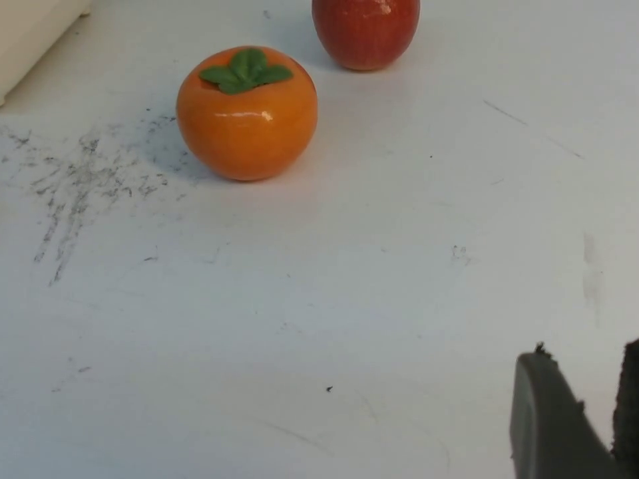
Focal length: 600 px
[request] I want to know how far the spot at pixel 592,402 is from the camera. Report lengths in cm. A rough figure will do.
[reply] 25 cm
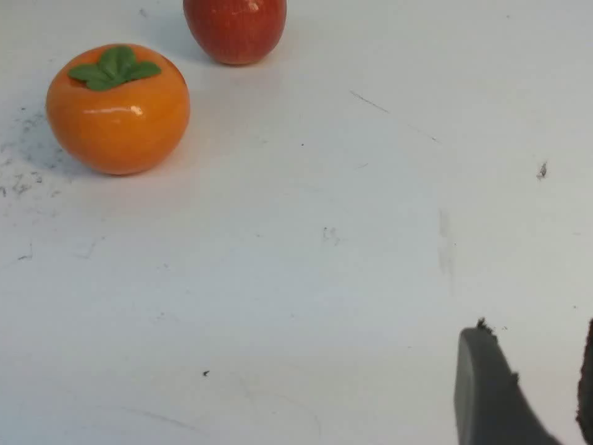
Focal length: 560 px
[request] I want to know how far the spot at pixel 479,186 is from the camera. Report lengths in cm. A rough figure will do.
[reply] 35 cm
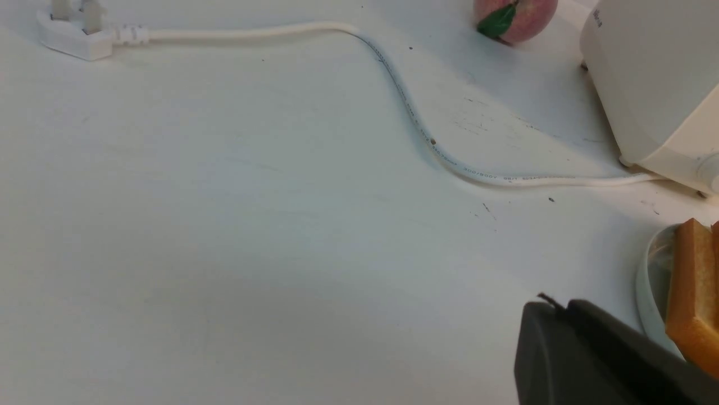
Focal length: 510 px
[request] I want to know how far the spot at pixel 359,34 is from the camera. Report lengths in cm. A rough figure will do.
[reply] 41 cm
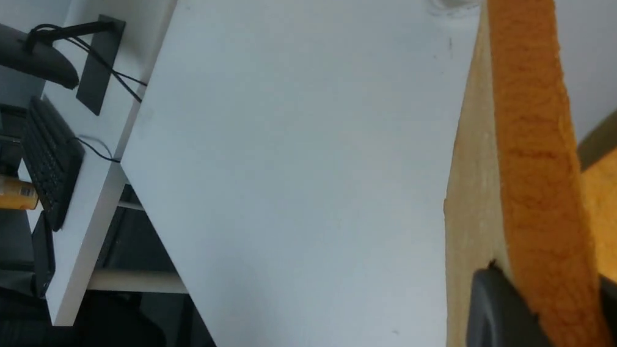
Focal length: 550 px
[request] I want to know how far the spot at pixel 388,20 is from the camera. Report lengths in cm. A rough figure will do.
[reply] 42 cm
